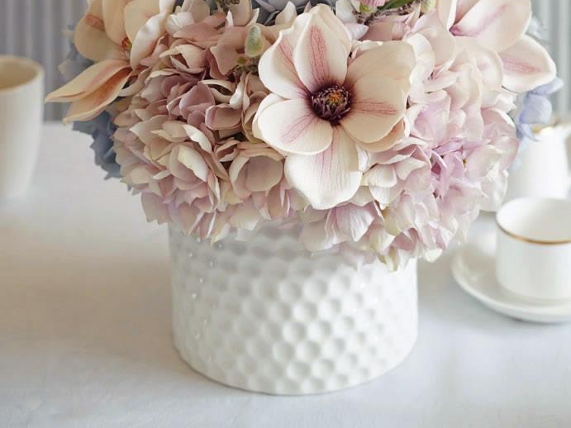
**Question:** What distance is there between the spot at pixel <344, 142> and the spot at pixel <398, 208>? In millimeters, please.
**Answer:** Around 59 millimeters.

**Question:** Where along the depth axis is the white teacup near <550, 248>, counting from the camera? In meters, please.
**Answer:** Around 1.172 meters.

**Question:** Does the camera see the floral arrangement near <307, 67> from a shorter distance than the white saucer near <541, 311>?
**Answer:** Yes.

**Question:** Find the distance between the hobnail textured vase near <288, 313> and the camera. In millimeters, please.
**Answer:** Around 1070 millimeters.

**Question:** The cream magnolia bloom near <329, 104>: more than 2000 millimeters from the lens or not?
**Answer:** No.

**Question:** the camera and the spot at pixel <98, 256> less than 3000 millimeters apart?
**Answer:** Yes.

